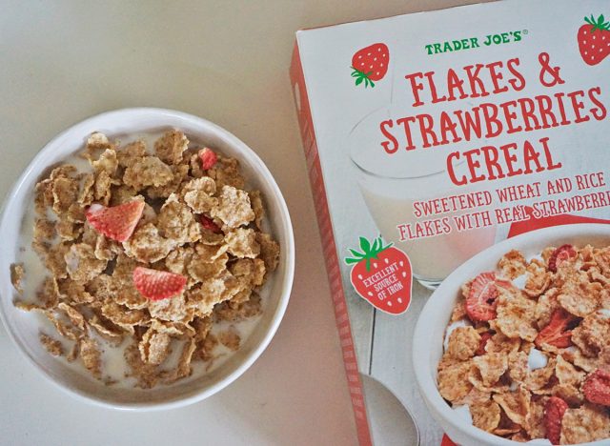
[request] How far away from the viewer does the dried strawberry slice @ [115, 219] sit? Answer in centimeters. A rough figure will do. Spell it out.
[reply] Forty-five centimetres
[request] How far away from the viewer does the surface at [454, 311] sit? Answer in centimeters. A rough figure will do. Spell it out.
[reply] Forty-four centimetres
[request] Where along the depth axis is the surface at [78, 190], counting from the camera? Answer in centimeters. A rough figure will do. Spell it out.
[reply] Forty-six centimetres
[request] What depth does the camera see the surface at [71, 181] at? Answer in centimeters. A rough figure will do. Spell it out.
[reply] Forty-six centimetres
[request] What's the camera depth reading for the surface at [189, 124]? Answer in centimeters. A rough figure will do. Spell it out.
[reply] Forty-six centimetres
